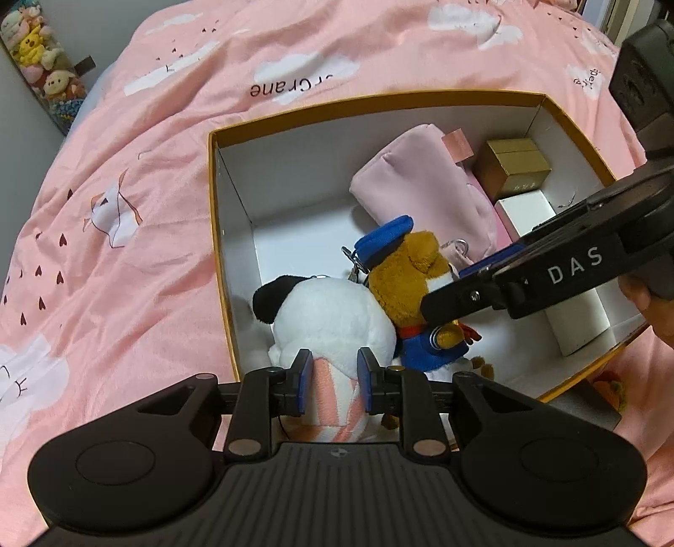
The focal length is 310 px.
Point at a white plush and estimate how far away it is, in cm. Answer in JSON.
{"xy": [333, 318], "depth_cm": 16.6}
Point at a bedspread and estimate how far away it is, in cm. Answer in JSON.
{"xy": [110, 302], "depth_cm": 21.7}
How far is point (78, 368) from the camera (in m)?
0.20
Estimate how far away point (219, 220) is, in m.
0.16
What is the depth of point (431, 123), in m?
0.22
